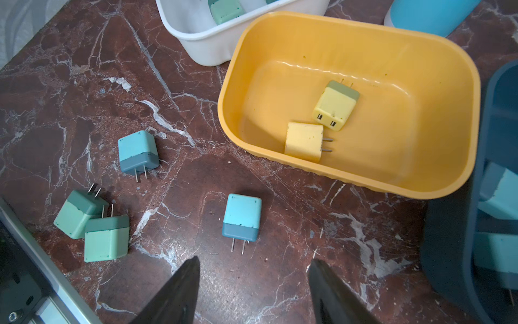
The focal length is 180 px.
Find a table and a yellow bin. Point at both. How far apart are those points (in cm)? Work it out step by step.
Table: pixel (84, 83), depth ≈ 30.0 cm
Yellow bin: pixel (448, 112), depth ≈ 19.1 cm
Offset across the image ≈ 49.2 cm
Depth offset = 30.0 - 19.1 = 10.9 cm
Total distance = √(offset across the image² + depth offset²) = √(49.2² + 10.9²) = 50.4 cm
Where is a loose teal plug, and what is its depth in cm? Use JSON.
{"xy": [241, 217], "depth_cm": 20.6}
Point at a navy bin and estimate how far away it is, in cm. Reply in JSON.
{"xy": [448, 239], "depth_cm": 16.3}
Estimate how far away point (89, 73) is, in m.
0.304
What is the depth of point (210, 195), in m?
0.242
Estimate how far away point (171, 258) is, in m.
0.229
